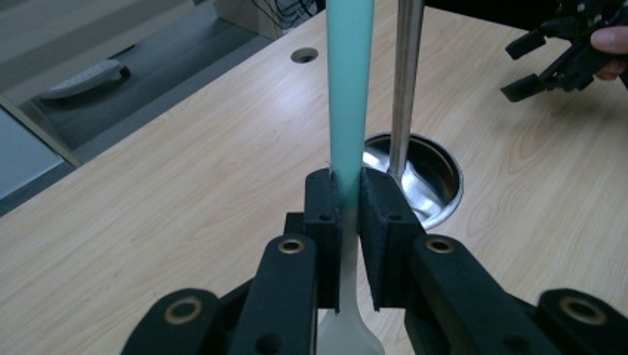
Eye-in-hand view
What distance is the utensil @ (350, 89) from the camera at?
[A] 0.020 m [B] 0.041 m [C] 0.082 m [D] 0.010 m

[C] 0.082 m

Quick check: how far is point (91, 204) from point (376, 56)?
[A] 0.828 m [B] 0.481 m [C] 1.425 m [D] 2.453 m

[B] 0.481 m

Report the depth value at point (39, 326).
[A] 0.197 m [B] 0.540 m [C] 0.327 m [D] 0.893 m

[C] 0.327 m

Say the depth of point (91, 204).
[A] 0.732 m [B] 0.241 m [C] 0.420 m

[C] 0.420 m

What's the distance from my viewpoint to point (18, 231)?
[A] 0.844 m [B] 0.410 m

[B] 0.410 m

Say the depth of point (434, 182).
[A] 2.507 m [B] 0.692 m [C] 1.317 m [D] 0.364 m

[D] 0.364 m

closer to camera: point (455, 85) or point (376, 56)?
[A] point (376, 56) [B] point (455, 85)

[B] point (455, 85)

